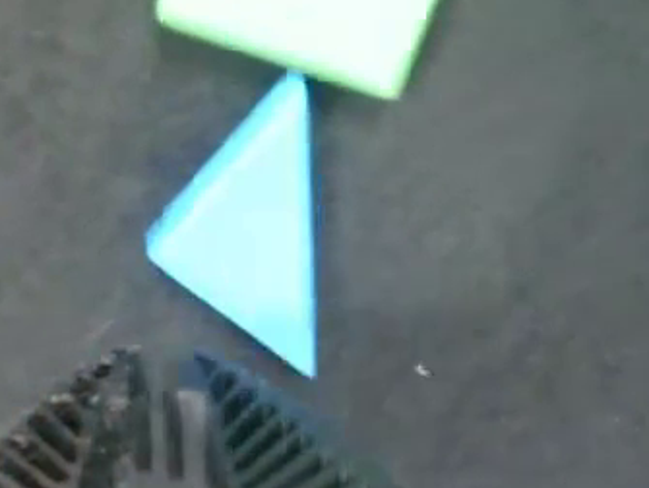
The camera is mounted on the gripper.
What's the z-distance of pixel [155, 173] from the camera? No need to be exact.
From the viewpoint of this photo, pixel [155, 173] is 14 centimetres away.
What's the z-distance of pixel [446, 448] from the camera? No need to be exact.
From the viewpoint of this photo, pixel [446, 448] is 17 centimetres away.
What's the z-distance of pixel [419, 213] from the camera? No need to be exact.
From the viewpoint of this photo, pixel [419, 213] is 15 centimetres away.
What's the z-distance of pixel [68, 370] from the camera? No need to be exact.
From the viewpoint of this photo, pixel [68, 370] is 15 centimetres away.
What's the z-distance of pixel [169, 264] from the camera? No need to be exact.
From the viewpoint of this photo, pixel [169, 264] is 14 centimetres away.
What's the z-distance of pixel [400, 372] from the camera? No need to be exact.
From the viewpoint of this photo, pixel [400, 372] is 16 centimetres away.
